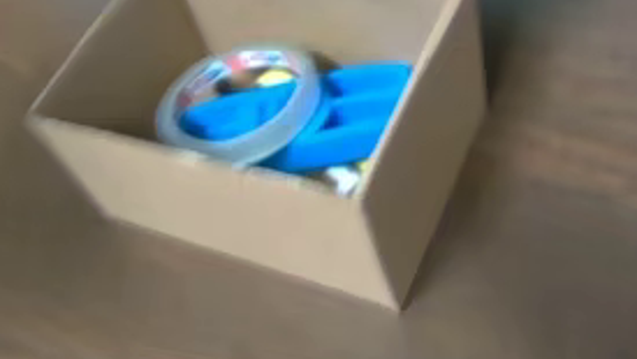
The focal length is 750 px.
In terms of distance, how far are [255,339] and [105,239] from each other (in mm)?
121

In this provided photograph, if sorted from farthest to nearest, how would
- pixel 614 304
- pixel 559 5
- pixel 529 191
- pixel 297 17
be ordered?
pixel 559 5
pixel 297 17
pixel 529 191
pixel 614 304

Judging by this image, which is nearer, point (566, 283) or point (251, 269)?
point (566, 283)

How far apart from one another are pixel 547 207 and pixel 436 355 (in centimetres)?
9.5

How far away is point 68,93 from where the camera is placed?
1.277 ft

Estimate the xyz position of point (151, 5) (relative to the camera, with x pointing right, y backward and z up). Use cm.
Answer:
(-9.9, -43.2, 10.2)

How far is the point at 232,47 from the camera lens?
486mm

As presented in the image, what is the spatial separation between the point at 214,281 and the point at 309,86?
0.384ft

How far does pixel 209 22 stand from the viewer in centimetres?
47.3

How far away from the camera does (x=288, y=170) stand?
403 millimetres

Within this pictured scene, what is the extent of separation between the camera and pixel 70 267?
0.435 meters

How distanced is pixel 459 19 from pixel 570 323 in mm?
145

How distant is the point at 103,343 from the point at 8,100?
0.777ft

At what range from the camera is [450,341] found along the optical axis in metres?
0.359

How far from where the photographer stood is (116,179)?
0.383m

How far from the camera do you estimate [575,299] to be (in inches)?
14.10

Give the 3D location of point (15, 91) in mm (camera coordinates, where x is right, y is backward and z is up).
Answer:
(-230, -545, 67)

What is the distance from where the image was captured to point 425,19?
0.394 metres

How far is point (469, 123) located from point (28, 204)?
0.914 ft

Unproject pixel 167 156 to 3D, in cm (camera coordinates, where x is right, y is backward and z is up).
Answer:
(-6.8, -33.3, 1.0)

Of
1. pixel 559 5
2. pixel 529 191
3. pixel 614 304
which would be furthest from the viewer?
pixel 559 5

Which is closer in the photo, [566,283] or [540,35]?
[566,283]
